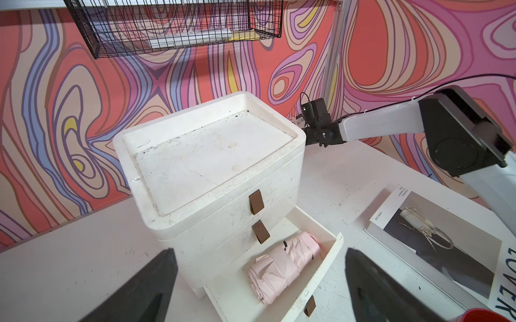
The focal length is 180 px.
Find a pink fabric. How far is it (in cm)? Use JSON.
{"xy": [275, 270], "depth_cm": 34.9}
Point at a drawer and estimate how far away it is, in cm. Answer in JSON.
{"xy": [239, 306], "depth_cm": 34.7}
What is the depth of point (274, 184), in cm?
30.5
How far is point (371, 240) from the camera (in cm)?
43.4
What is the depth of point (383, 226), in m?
0.413
